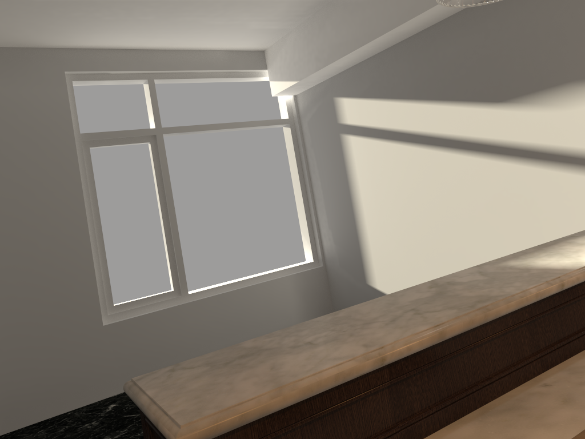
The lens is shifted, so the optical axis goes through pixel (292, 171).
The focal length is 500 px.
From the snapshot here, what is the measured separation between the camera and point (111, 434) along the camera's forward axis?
3.43 meters

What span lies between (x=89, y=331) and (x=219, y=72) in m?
2.74

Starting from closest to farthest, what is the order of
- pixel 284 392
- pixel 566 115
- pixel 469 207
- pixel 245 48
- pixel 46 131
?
pixel 284 392
pixel 566 115
pixel 469 207
pixel 46 131
pixel 245 48

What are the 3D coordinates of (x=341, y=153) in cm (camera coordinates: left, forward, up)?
(-49, 502, 18)

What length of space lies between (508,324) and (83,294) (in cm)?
391

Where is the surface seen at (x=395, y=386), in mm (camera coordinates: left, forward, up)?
(-185, 905, -384)

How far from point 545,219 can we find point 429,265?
3.76ft

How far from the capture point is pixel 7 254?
13.0 feet

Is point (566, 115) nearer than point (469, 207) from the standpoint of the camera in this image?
Yes

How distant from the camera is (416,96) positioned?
161 inches

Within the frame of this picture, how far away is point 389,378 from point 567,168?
2699mm

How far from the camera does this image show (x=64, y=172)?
4257mm

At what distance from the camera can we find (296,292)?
528 centimetres

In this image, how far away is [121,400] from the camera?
4.06 meters

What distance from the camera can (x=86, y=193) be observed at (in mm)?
4401

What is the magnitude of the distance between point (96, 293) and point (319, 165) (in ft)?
8.17

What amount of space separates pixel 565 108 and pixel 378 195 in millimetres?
1889

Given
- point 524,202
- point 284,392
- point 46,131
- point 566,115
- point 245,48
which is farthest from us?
point 245,48

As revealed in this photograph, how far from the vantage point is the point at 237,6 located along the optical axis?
414 centimetres

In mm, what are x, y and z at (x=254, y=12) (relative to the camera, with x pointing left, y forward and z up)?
(326, 4328, 1368)

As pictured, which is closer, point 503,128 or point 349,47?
point 503,128

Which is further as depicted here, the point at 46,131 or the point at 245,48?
the point at 245,48

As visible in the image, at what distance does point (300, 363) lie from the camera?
2.85 ft
